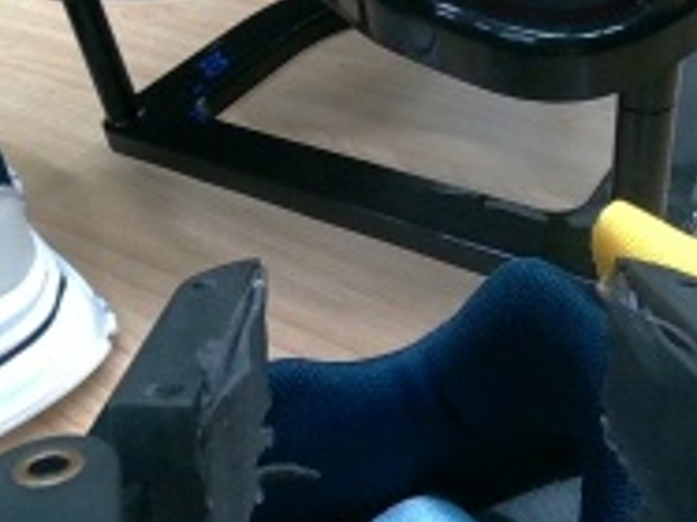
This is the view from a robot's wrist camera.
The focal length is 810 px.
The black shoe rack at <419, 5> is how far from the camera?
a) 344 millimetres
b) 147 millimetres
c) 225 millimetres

c) 225 millimetres

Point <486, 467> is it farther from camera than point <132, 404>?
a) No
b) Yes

b) Yes

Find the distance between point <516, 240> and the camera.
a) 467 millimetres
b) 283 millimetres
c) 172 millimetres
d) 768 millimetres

b) 283 millimetres

